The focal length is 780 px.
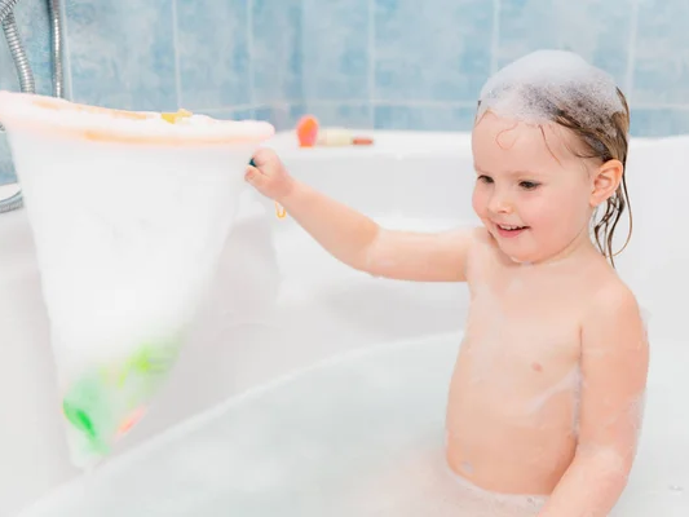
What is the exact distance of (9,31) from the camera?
3.43 ft

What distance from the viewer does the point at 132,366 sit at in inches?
27.7

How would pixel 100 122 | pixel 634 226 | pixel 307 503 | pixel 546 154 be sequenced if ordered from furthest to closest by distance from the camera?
pixel 634 226, pixel 307 503, pixel 546 154, pixel 100 122

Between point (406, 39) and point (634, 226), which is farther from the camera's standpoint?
point (406, 39)

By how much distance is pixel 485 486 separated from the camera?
0.91 metres

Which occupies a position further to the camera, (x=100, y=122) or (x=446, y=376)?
(x=446, y=376)

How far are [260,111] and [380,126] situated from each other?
38cm

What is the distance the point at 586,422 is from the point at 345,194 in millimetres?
857

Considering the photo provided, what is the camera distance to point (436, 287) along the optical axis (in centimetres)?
146

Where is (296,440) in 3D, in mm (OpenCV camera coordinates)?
(-70, 264, 1142)

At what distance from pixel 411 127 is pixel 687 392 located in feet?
3.54

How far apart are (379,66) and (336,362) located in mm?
1028

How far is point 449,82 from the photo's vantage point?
6.73 ft

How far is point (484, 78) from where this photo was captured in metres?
2.01

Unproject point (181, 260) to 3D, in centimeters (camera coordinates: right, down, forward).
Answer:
(-14, 0, 70)

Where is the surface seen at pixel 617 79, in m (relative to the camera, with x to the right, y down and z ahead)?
(0.67, -0.44, 1.91)

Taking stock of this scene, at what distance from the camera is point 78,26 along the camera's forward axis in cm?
128

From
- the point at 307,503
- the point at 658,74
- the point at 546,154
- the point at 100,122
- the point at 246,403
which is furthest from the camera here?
the point at 658,74

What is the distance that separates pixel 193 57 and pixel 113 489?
938 millimetres

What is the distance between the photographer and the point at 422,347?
56.7 inches

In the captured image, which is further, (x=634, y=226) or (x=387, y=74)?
(x=387, y=74)

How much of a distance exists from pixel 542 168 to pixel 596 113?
92 mm

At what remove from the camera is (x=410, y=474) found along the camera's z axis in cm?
99
